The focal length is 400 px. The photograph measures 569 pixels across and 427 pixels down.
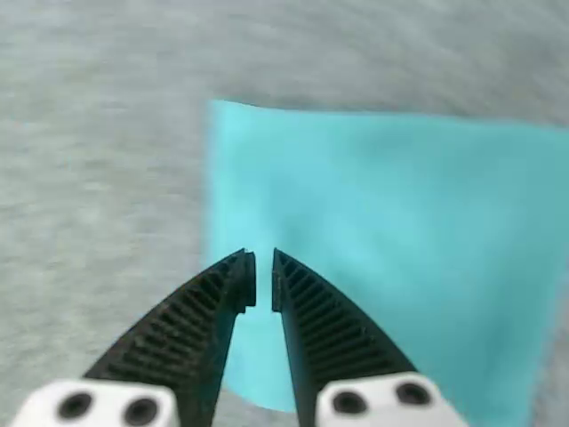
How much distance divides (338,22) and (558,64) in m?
0.109

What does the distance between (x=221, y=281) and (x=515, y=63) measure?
0.578 ft

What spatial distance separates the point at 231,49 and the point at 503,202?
0.472 ft

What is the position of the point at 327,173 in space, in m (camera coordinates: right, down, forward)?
(0.022, -0.017, 0.190)

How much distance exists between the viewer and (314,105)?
0.646 ft

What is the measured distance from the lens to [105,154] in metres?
0.200

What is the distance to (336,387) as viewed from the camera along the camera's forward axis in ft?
0.249

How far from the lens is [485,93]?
198 millimetres

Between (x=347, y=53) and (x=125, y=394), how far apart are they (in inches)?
6.72

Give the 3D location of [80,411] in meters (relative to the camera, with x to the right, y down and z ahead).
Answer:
(-0.036, 0.036, 0.073)

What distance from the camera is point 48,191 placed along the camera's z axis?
0.203m

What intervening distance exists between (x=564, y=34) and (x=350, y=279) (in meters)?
0.157

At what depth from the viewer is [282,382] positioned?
0.688 ft

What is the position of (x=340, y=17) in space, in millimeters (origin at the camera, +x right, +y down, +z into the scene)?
(28, -89, 189)

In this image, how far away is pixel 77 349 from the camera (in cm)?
22.0

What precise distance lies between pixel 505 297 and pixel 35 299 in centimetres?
23.7

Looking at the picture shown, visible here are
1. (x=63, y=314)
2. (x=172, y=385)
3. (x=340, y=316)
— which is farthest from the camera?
(x=63, y=314)

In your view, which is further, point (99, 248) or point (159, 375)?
point (99, 248)

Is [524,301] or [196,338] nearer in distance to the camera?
[196,338]

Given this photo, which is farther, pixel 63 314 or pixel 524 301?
pixel 63 314

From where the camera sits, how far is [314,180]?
0.626ft

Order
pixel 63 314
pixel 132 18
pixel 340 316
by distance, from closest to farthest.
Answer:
pixel 340 316
pixel 132 18
pixel 63 314

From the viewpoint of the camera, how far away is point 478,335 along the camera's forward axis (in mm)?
199
